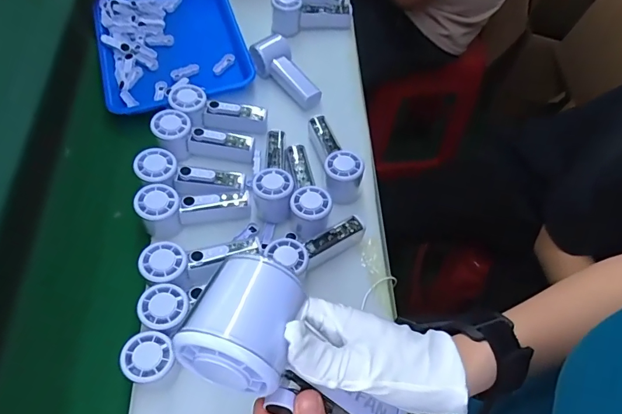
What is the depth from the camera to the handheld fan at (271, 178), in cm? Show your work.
Opposite edges: (282, 131), (265, 223)
Actual size across the line of sight ~ 13.9 cm
Size in pixels = sqrt((282 - 265)**2 + (223 - 131)**2) = 94 px
Focal length ~ 430 px
Depth = focal length * actual size / size in pixels = 430 * 13.9 / 94 = 63.6 cm
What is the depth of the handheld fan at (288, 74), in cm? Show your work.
Opposite edges: (261, 40), (309, 110)
Actual size across the line of sight ~ 14.7 cm
Size in pixels = sqrt((309 - 261)**2 + (110 - 40)**2) = 85 px
Depth = focal length * actual size / size in pixels = 430 * 14.7 / 85 = 74.4 cm
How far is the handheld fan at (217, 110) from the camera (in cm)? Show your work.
Opposite edges: (168, 93), (266, 129)
Actual size across the line of sight ~ 16.8 cm
Size in pixels = sqrt((266 - 168)**2 + (129 - 93)**2) = 104 px
Depth = focal length * actual size / size in pixels = 430 * 16.8 / 104 = 69.5 cm
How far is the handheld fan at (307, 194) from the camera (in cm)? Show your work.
Opposite edges: (294, 145), (317, 235)
Actual size across the line of sight ~ 13.7 cm
Size in pixels = sqrt((317 - 294)**2 + (235 - 145)**2) = 93 px
Depth = focal length * actual size / size in pixels = 430 * 13.7 / 93 = 63.3 cm
